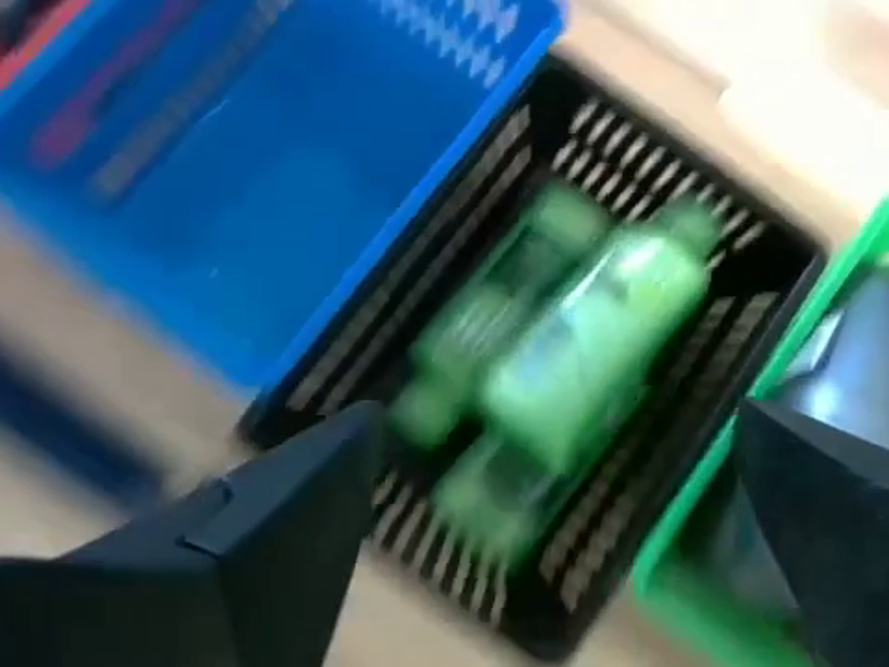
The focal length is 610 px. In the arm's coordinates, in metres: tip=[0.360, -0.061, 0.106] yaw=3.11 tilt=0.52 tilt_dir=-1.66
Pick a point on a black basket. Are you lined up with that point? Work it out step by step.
Black basket: at (538, 427)
Going straight down, the gripper lands at: (541, 434)
Offset right in the picture ≈ -0.001 m
Offset up in the picture ≈ 0.003 m
Picture right, in the arm's axes = (cos(yaw), sin(yaw)) = (cos(3.11), sin(3.11)) = (-1.000, 0.032)
Picture up, in the arm's axes = (-sin(yaw), cos(yaw)) = (-0.032, -1.000)
Move = offset right * picture right + offset up * picture up = -0.001 * (-1.000, 0.032) + 0.003 * (-0.032, -1.000) = (0.001, -0.003) m
Target = tip + move = (0.360, -0.061) + (0.001, -0.003) = (0.361, -0.064) m
Length of the move = sqrt(0.001^2 + (-0.003)^2) = 0.003 m
Lined up (within 0.02 m)? 0.003 < 0.02, so yes
